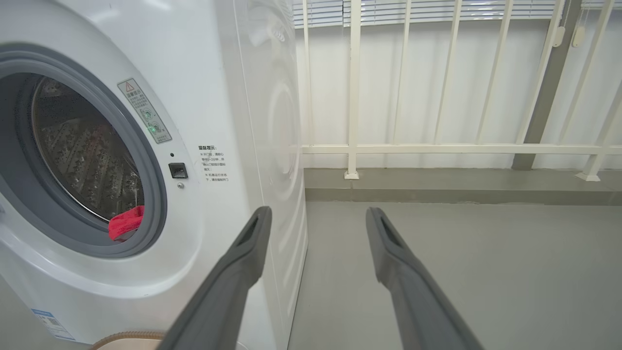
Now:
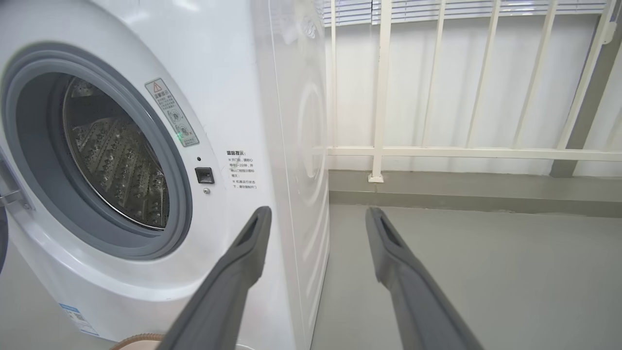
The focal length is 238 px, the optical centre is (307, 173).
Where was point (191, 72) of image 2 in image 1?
[162, 72]
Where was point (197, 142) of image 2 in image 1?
[170, 138]
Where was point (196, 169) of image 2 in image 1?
[170, 165]
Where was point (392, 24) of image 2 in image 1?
[362, 27]
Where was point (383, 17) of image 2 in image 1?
[353, 20]
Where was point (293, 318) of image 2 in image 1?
[269, 305]
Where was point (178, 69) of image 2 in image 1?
[149, 69]
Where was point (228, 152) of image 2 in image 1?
[200, 147]
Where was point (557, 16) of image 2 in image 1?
[512, 21]
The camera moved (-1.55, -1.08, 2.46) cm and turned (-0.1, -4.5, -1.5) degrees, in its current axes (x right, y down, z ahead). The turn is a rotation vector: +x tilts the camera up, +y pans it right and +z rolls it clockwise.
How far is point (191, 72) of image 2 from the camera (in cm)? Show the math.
Match in image 1: (162, 72)
Lens distortion: small
Corrected for the turn = (162, 72) rotated by (0.1, 4.5, 1.5) degrees = (189, 72)
Disparity in x = 189 − 191 = -2 px, too small to triangulate
Depth ≈ 23.5 cm
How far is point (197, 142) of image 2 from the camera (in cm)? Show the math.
Match in image 1: (170, 138)
Lens distortion: small
Corrected for the turn = (170, 138) rotated by (0.1, 4.5, 1.5) degrees = (195, 136)
Disparity in y = 136 − 142 = -6 px, too small to triangulate
Depth ≈ 28.7 cm
